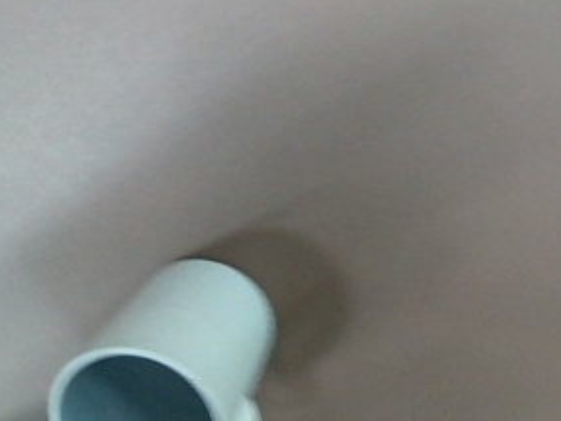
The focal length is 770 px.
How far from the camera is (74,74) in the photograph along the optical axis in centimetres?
39.4

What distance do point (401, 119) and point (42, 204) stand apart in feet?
0.639

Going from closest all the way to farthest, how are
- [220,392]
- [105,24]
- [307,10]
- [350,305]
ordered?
[220,392] < [307,10] < [105,24] < [350,305]

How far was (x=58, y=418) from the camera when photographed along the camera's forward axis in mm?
306

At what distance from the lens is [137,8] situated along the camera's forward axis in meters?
0.375

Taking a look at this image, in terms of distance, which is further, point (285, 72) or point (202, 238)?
point (202, 238)

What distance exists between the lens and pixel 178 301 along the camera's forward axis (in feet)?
1.144

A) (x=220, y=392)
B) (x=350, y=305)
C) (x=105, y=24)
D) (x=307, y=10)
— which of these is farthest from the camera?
(x=350, y=305)

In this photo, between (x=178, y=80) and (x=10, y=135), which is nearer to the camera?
(x=178, y=80)

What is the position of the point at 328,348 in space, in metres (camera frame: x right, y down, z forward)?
(0.027, 0.075, 0.423)

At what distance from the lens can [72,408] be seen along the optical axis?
0.317 metres

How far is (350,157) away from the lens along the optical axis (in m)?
0.380

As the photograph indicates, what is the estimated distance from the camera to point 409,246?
0.391m

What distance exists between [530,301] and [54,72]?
0.267 metres

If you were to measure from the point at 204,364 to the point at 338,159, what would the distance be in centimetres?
12.5

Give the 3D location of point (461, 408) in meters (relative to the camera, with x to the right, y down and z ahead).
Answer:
(0.101, 0.110, 0.423)

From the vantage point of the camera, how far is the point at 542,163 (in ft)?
1.173

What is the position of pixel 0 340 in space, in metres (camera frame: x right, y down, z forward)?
(-0.154, 0.072, 0.463)

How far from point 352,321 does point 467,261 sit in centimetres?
7.0

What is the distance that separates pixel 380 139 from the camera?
0.373 meters

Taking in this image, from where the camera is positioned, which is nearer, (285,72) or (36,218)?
(285,72)

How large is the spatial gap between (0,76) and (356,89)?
179mm

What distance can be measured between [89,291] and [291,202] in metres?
0.125
